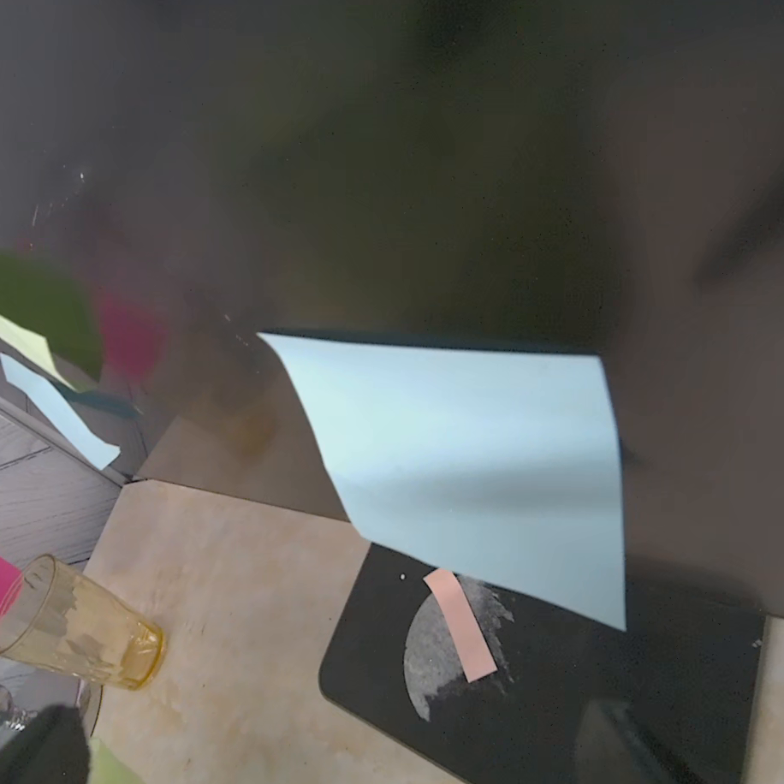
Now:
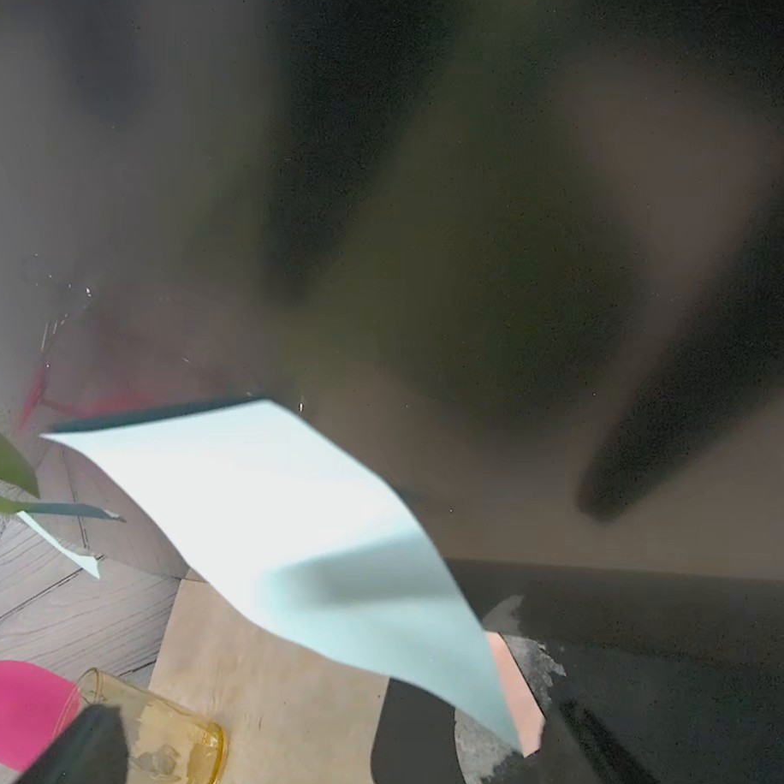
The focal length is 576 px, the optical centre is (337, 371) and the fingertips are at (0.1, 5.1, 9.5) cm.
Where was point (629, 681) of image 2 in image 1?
[571, 631]
